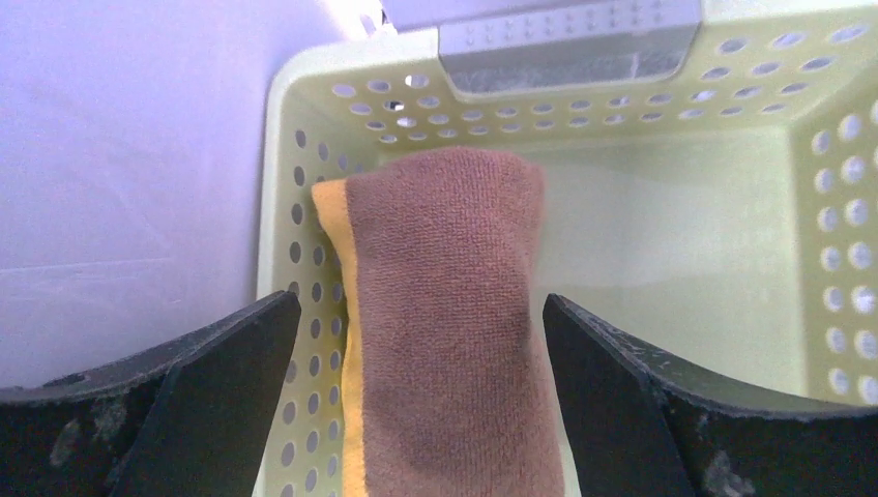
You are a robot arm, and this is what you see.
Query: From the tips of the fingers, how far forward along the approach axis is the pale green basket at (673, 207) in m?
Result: 0.059 m.
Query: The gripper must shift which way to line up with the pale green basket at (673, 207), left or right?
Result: Right.
